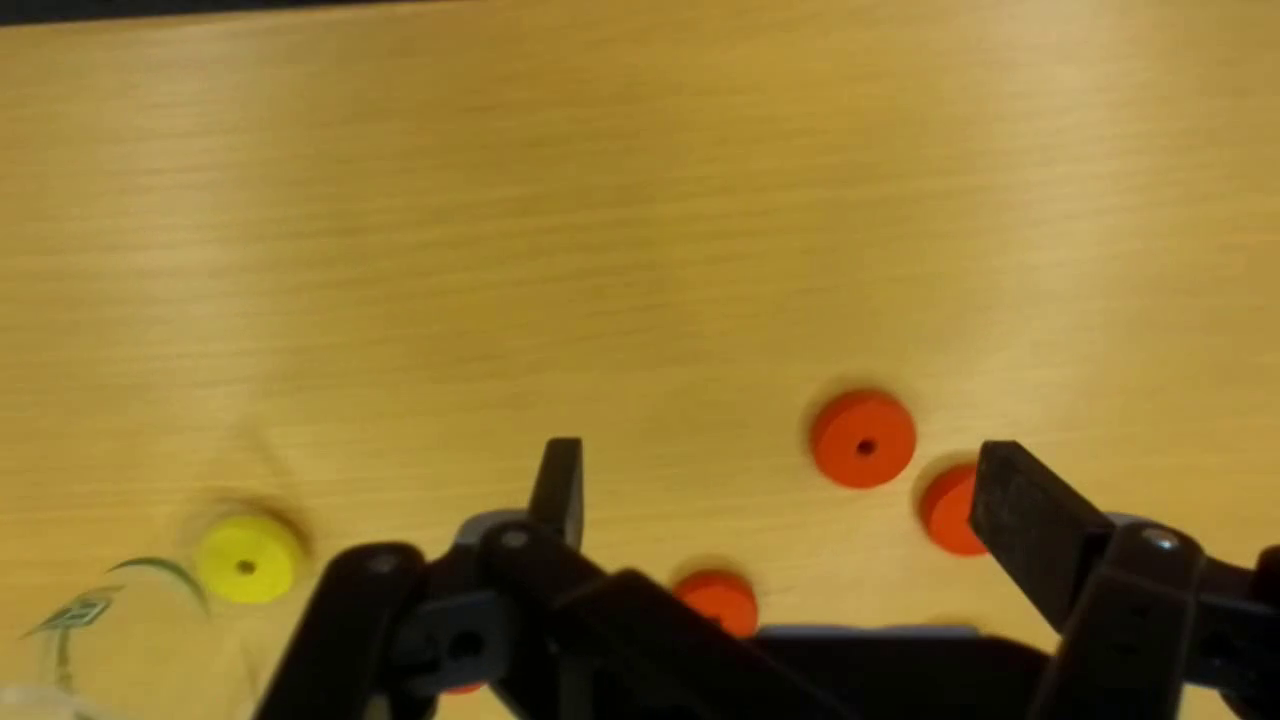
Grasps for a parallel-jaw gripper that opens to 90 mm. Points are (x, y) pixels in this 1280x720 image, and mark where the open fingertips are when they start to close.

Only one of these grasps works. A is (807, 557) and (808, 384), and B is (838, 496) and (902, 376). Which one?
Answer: B

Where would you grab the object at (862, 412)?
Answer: [[788, 471], [936, 397]]

